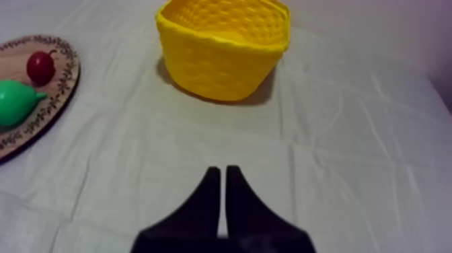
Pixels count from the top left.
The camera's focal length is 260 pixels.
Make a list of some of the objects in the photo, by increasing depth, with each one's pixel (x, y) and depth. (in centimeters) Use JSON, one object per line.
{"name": "green toy vegetable", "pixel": [17, 100], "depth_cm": 24.8}
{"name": "yellow basket", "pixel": [217, 50], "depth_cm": 29.5}
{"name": "red toy cherry", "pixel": [40, 68], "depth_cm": 29.9}
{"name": "brown decorated plate", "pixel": [15, 54], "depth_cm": 34.9}

